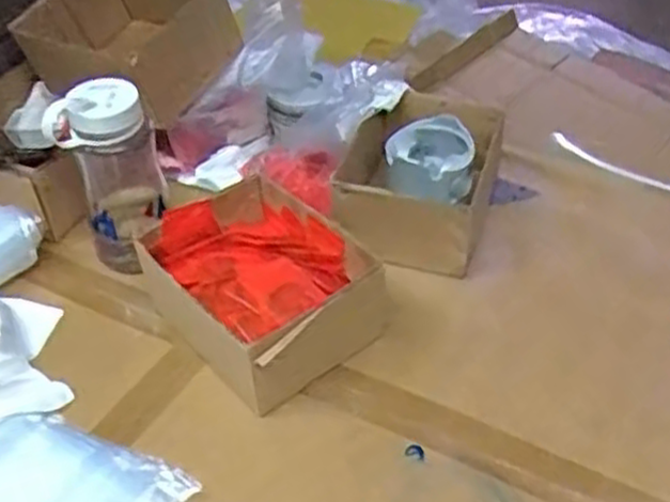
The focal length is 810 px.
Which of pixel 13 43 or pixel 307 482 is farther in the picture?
pixel 13 43

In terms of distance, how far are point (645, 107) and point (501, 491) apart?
155.0 centimetres

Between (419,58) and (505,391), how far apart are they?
151.2cm

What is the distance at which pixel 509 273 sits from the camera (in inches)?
32.40

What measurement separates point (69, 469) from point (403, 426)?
272 millimetres

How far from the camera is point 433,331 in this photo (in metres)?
0.774

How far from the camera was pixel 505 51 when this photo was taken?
2.052 meters

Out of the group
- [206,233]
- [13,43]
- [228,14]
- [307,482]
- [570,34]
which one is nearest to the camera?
[307,482]

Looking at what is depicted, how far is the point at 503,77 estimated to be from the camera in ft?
6.433

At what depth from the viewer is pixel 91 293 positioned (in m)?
0.819

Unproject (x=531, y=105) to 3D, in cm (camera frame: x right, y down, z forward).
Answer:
(47.2, -35.0, 191.7)

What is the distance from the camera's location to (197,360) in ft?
2.455

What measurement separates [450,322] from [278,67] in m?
0.332

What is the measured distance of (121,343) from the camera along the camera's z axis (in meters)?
0.772

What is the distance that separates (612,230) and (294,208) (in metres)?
0.346

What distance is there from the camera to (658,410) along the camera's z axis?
2.300 ft

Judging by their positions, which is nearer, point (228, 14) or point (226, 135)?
point (228, 14)

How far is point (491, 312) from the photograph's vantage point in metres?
0.794

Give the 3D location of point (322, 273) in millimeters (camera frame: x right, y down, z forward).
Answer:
(-11, 21, 725)

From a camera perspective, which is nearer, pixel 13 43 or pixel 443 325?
pixel 443 325

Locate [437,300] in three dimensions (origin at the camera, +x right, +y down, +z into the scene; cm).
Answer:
(10.2, 5.0, 80.0)

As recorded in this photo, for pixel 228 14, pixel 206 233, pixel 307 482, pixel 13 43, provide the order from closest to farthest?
pixel 307 482
pixel 206 233
pixel 228 14
pixel 13 43

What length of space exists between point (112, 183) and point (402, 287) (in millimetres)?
346
